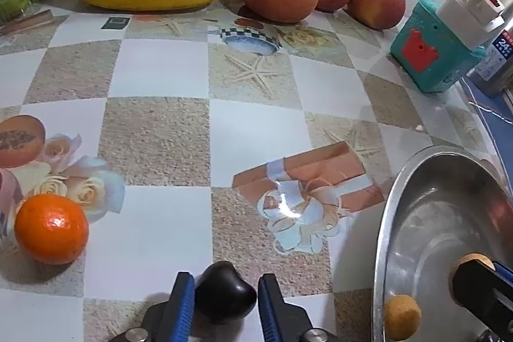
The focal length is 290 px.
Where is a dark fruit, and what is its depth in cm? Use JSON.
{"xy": [223, 296], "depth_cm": 12.0}
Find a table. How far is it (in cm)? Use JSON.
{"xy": [161, 136], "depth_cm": 16.5}
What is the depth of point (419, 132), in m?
0.21
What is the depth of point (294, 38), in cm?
22.4
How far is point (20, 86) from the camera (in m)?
0.16
